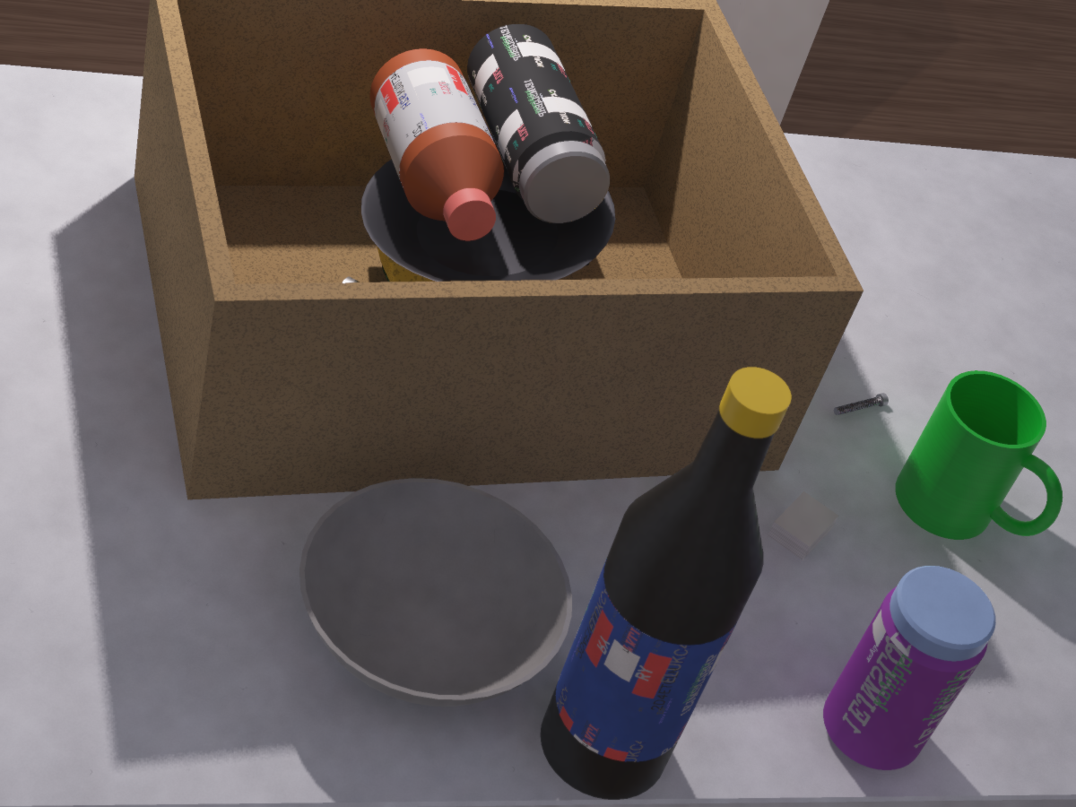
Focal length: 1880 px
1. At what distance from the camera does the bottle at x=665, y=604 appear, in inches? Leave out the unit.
37.0
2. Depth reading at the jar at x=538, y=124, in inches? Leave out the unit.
46.6
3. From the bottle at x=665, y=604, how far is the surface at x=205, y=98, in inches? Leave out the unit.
21.5
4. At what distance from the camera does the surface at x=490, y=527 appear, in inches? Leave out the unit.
44.8
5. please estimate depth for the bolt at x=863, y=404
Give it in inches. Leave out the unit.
52.4
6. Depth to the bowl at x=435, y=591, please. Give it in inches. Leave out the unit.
44.7
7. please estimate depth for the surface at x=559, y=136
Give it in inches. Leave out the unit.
46.2
